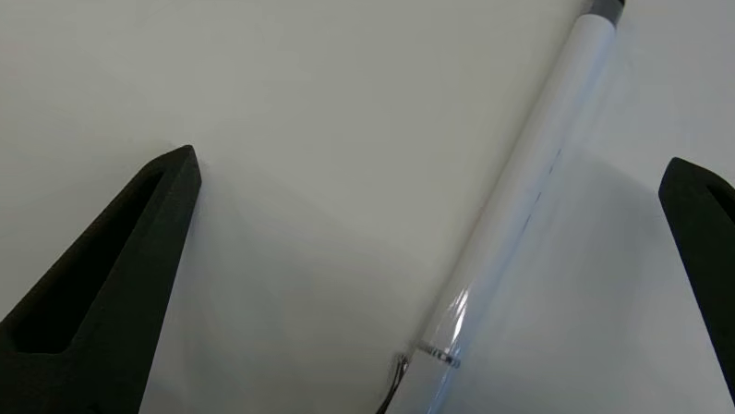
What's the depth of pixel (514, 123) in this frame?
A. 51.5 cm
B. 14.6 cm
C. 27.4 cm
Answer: B
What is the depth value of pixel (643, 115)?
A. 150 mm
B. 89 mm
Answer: A
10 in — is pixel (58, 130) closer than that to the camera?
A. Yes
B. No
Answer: A
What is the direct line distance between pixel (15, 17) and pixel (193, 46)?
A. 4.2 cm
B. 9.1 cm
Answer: A
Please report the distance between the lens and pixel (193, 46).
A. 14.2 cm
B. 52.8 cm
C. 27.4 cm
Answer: A
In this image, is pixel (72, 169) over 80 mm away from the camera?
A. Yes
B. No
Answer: A
